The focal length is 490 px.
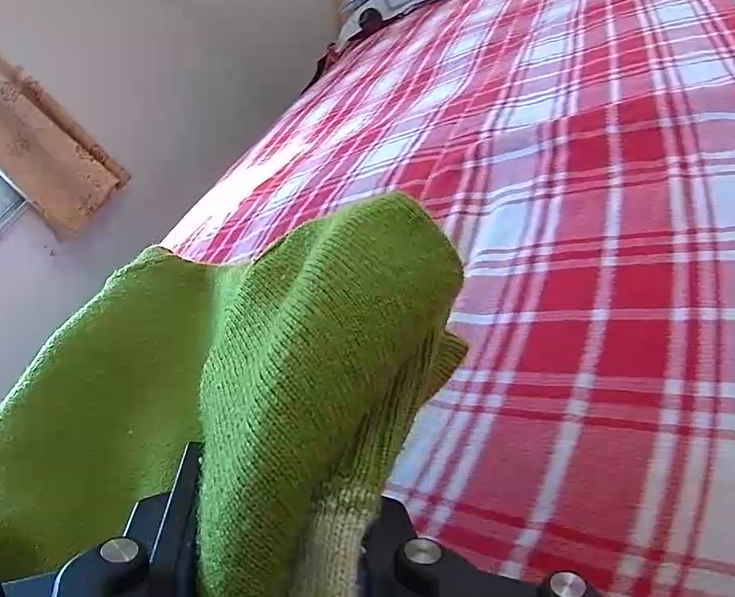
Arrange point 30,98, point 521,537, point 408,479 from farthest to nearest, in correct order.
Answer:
point 30,98
point 408,479
point 521,537

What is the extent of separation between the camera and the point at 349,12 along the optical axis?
134.7 centimetres

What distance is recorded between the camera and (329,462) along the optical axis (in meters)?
0.082

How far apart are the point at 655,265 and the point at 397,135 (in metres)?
0.369

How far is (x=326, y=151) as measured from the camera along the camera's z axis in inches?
25.48

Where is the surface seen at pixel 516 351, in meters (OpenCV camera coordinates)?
(0.073, 0.024, 0.232)

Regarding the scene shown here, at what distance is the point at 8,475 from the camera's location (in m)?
0.131

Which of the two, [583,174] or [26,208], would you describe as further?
[26,208]

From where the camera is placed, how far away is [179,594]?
6.1cm

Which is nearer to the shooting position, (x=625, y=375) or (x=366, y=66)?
(x=625, y=375)

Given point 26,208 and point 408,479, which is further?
point 26,208

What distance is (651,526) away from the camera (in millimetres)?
132

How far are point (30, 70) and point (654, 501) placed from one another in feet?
6.320

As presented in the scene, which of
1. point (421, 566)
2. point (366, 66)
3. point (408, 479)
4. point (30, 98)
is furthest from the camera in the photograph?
point (30, 98)

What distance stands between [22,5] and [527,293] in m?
2.009

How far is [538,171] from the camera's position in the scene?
32.5 cm

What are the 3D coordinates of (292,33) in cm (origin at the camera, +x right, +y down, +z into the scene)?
(-26.2, -111.8, 184.4)

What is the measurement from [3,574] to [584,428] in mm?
219

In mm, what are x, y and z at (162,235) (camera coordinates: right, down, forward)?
(-725, -232, 1646)

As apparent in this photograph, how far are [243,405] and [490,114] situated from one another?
1.398 feet

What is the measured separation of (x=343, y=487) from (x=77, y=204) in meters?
1.594

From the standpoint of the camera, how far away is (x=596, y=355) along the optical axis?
0.659 feet

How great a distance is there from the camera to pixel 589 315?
220 mm
